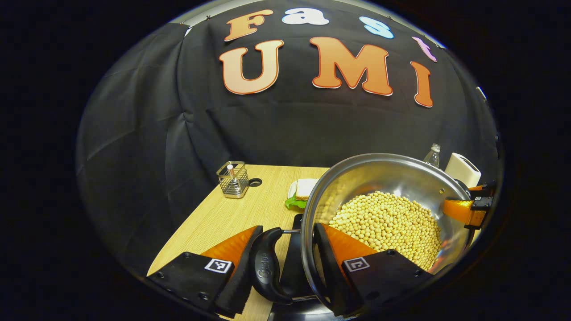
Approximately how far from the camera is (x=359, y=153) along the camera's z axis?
0.619 metres

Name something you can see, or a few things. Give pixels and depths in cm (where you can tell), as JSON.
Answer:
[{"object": "induction cooktop", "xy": [292, 267]}, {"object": "square wire-mesh holder", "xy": [233, 179]}, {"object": "white-bread sandwich", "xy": [303, 191], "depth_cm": 40.1}]

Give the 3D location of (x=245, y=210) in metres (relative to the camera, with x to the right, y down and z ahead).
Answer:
(-0.119, 0.163, 0.387)

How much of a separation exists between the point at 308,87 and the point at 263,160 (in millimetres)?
467

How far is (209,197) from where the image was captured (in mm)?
438

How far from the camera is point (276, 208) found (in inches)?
15.58

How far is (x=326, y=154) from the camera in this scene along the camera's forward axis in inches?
25.90

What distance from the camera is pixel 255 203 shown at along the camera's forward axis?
1.367 feet

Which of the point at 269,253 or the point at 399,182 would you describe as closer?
the point at 269,253

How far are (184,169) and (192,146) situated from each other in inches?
5.75

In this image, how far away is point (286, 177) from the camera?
0.556 meters

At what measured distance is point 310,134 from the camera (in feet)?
2.046

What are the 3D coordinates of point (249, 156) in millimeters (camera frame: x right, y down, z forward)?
(-194, -33, 753)

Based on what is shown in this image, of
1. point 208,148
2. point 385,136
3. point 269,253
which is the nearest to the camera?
point 269,253

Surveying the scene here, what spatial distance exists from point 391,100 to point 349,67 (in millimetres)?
244

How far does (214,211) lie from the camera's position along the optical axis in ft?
1.231

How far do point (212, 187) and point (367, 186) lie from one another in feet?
2.696

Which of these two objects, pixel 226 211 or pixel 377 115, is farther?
pixel 377 115
